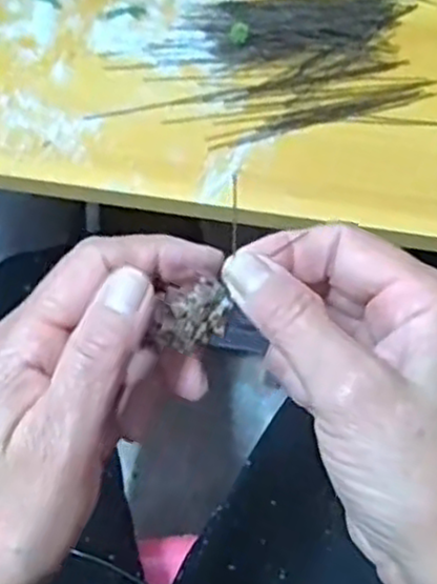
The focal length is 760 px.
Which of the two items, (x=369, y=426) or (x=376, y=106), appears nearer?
(x=369, y=426)

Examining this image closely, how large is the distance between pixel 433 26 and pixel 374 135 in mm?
98

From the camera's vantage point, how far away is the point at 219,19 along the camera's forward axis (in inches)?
21.66

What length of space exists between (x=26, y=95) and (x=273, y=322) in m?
0.35

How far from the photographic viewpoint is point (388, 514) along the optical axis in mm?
216

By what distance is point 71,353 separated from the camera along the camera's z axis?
0.762 feet

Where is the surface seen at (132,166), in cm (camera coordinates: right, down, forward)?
(-5.3, -7.5, 49.2)

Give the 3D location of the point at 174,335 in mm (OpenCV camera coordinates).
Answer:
(-14, 15, 250)

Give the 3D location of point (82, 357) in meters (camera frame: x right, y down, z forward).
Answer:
(-0.041, 0.020, 0.230)

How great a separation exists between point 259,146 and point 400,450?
12.29 inches

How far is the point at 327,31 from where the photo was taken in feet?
1.79

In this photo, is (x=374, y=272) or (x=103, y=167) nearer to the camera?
(x=374, y=272)

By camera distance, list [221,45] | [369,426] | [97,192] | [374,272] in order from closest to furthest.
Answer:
1. [369,426]
2. [374,272]
3. [97,192]
4. [221,45]

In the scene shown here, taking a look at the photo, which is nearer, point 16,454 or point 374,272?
point 16,454

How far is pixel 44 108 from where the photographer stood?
515 millimetres

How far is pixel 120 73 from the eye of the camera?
20.77 inches

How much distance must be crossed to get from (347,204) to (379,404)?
0.28 metres

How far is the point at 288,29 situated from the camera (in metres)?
0.55

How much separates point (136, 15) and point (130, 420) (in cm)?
36.8

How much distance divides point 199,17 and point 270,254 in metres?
0.34

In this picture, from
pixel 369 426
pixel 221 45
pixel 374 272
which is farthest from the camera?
pixel 221 45

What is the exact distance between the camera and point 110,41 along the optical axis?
1.783 ft

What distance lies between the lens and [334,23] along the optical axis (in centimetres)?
54.8
